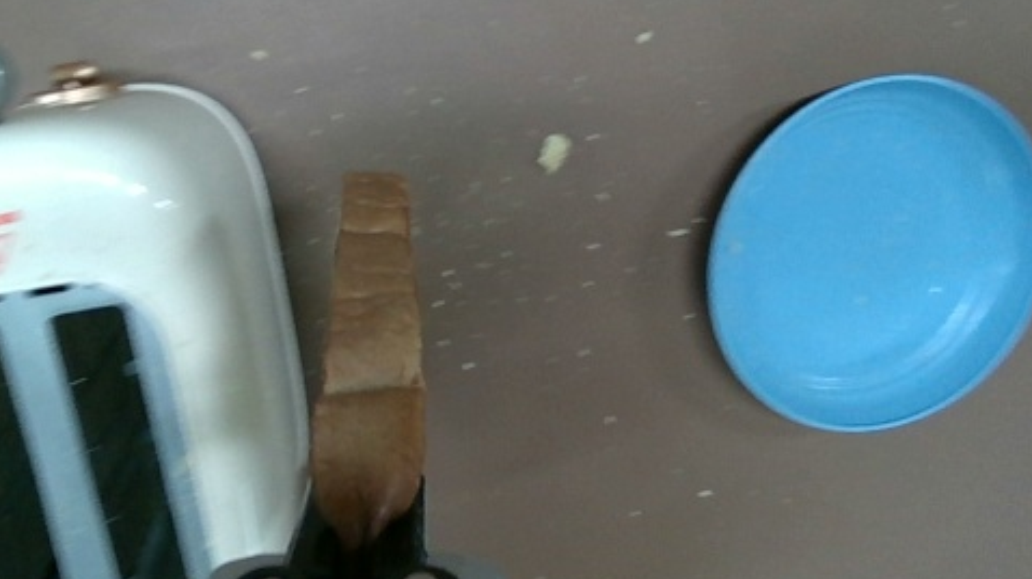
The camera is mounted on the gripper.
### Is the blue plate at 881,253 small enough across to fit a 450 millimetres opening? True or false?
true

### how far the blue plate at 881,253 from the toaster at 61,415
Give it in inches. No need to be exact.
17 inches

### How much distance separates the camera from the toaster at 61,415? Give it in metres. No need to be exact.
0.27 metres

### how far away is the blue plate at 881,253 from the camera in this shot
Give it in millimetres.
466 millimetres

